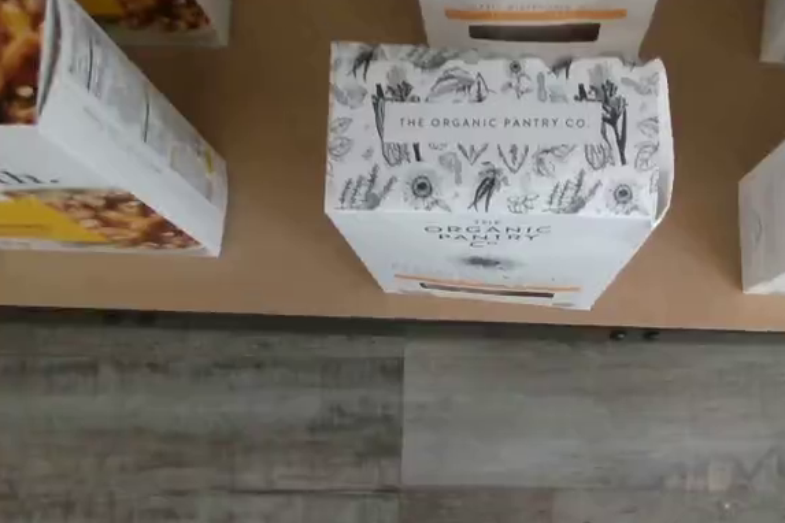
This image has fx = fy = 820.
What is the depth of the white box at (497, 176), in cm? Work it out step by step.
True size ≈ 12.2 cm
Edge pixels: (328, 166), (670, 188)
Apparent size = sqrt((670 - 328)^2 + (188 - 166)^2) = 343 px
Depth = focal length * true size / apparent size = 820 * 12.2 / 343 = 29.2 cm
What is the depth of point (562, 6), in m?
0.419
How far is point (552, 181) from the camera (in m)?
0.290
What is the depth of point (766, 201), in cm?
42.5
